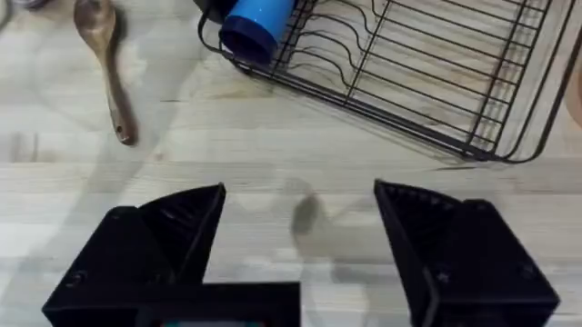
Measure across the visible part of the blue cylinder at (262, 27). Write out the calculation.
Actual size ≈ 7.2 cm
Edges: (227, 15), (282, 35)
Apparent size = √((282 - 227)² + (35 - 15)²) = 59 px
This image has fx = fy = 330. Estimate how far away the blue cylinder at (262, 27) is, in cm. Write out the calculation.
Distance = focal length · actual size / apparent size = 330 · 7.2 / 59 = 40.3 cm
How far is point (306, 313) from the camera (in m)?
0.423
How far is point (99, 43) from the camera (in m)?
0.505
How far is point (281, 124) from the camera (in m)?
0.469
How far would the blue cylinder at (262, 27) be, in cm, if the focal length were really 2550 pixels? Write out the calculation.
Distance = focal length · actual size / apparent size = 2550 · 7.2 / 59 = 311.2 cm
